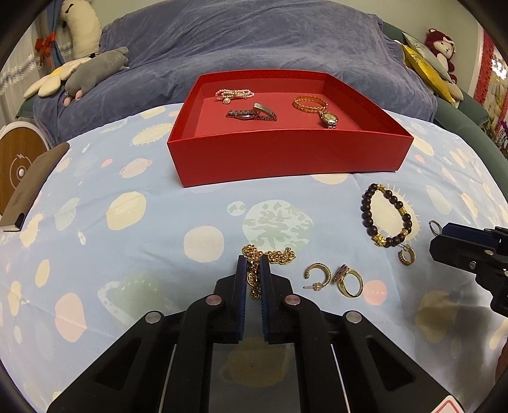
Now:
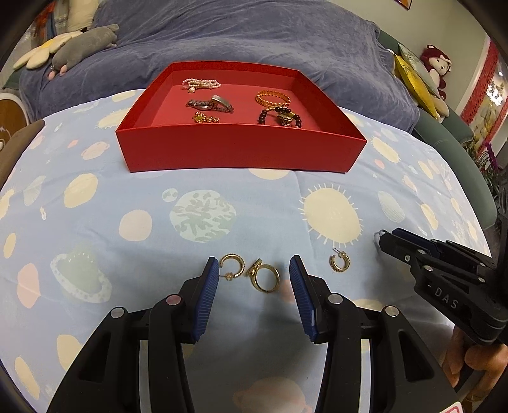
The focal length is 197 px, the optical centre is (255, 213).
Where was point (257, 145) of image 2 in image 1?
[320, 150]
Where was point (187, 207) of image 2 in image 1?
[259, 219]
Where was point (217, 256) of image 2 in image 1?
[302, 267]
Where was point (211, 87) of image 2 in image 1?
[245, 97]
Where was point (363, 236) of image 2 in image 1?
[422, 231]
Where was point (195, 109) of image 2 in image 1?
[237, 119]
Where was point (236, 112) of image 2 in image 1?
[280, 119]
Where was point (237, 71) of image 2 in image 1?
[269, 79]
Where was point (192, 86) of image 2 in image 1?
[226, 97]
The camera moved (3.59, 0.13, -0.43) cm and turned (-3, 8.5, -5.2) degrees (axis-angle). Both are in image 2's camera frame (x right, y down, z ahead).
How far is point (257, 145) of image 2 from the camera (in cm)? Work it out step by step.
Same point in image 1: (320, 150)
Lens distortion: too large to triangulate
Estimated depth ≈ 16.7 cm
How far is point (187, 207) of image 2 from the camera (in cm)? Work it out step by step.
Same point in image 1: (259, 219)
Lens distortion: small
Without the rotation = (259, 219) rotated by (3, -8.5, 5.2) degrees = (230, 208)
Parallax in x = 230 − 187 = 43 px
Pixels from centre = 230 − 255 = -25 px
Depth = (focal length × move right − pixels from centre × move ahead) / parallax = (197 × 3.59 − (-25) × (-0.43)) / 43 = (707.23 − 10.75) / 43 = 696.48 / 43 = 16.2 cm
